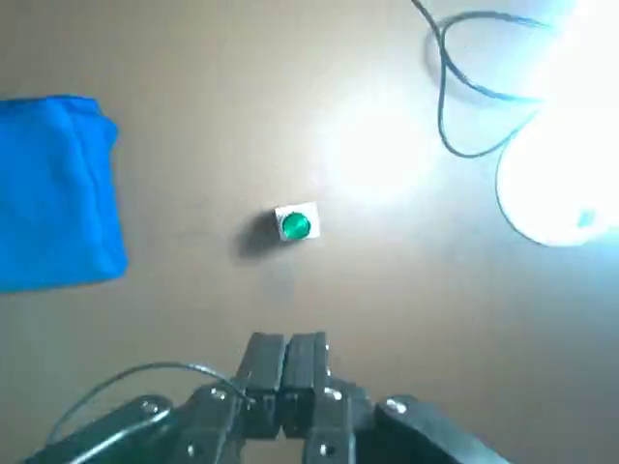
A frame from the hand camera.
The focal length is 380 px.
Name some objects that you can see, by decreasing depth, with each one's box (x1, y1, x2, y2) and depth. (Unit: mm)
white lamp: [496, 2, 619, 246], 364 mm
blue cloth: [0, 97, 128, 292], 347 mm
white block with green button: [275, 202, 320, 242], 305 mm

